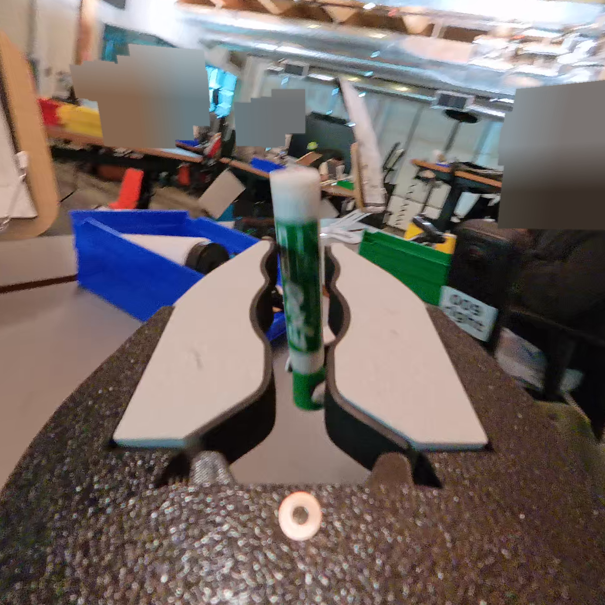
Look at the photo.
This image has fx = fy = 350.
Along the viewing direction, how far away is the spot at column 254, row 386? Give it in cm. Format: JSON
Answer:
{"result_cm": 7.4}
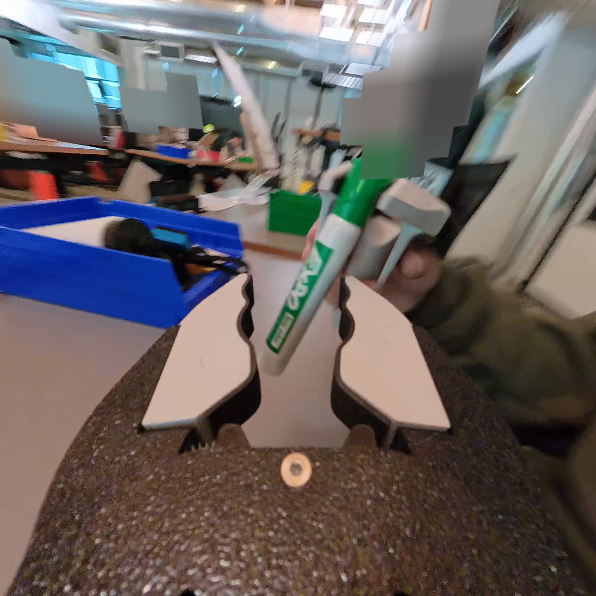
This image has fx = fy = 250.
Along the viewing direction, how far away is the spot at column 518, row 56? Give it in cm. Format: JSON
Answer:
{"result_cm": 315.4}
